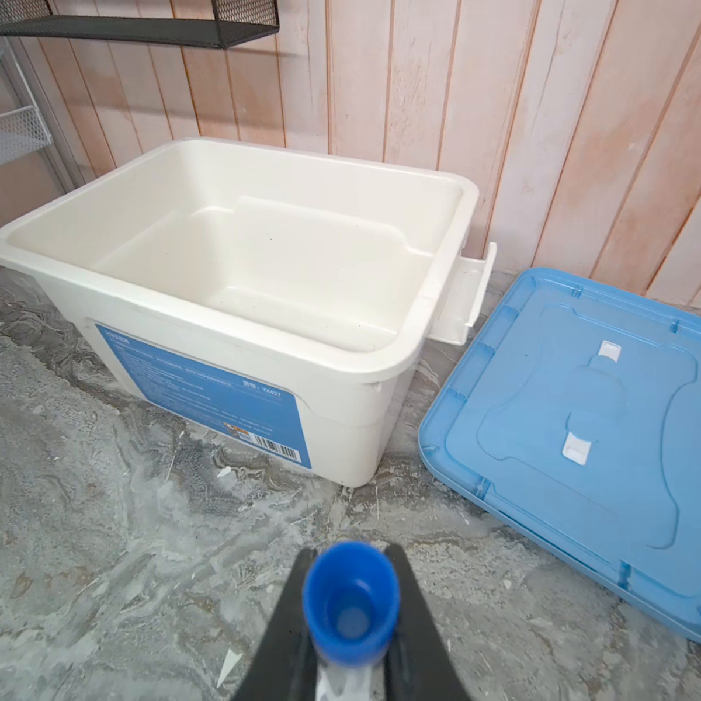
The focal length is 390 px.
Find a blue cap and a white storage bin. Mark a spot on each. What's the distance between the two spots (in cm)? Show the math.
Blue cap: at (350, 592), depth: about 7.2 cm
White storage bin: at (256, 276), depth: about 49.4 cm
Offset across the image: about 16.8 cm
Depth offset = 49.4 - 7.2 = 42.2 cm
Total distance = sqrt(offset across the image^2 + depth offset^2) = sqrt(16.8^2 + 42.2^2) = 45.4 cm
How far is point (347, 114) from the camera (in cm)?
49.0
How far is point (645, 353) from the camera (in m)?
0.42
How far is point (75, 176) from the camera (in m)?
0.70
